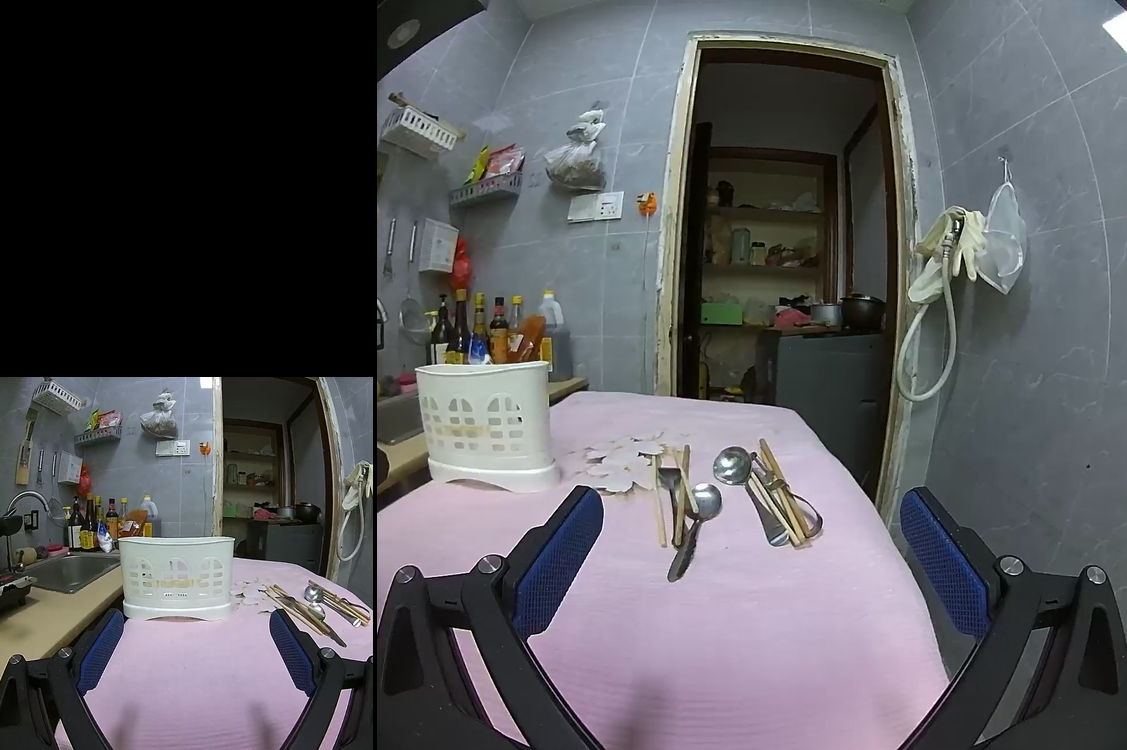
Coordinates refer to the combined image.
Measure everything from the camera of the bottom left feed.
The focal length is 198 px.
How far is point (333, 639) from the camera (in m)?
0.217
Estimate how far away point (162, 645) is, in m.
0.232
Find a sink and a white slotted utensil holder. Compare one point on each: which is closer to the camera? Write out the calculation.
Sink: pixel (71, 568), depth ≈ 73.8 cm
White slotted utensil holder: pixel (177, 578), depth ≈ 28.8 cm
Compare the depths: 28.8 < 73.8
Closer: white slotted utensil holder
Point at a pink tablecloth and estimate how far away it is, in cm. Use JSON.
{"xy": [194, 678], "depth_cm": 17.3}
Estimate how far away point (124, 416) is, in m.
0.852
